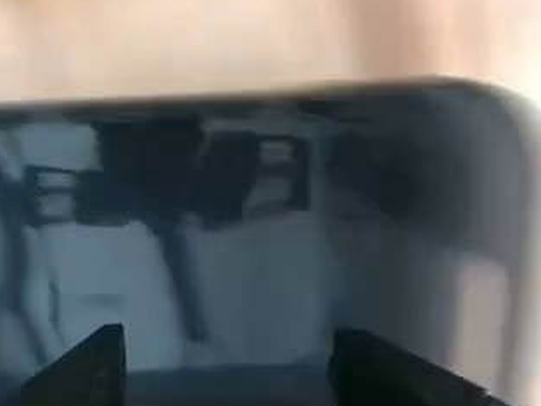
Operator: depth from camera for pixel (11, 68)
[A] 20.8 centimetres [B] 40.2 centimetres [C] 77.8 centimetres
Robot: A
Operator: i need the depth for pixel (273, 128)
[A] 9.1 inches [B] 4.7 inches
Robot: A
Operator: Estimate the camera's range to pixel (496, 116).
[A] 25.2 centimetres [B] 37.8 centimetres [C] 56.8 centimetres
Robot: A
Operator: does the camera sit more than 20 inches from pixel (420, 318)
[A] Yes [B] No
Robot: B
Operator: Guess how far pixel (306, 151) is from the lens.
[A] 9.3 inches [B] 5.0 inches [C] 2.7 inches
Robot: A
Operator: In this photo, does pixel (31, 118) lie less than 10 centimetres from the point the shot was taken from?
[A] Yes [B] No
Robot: B
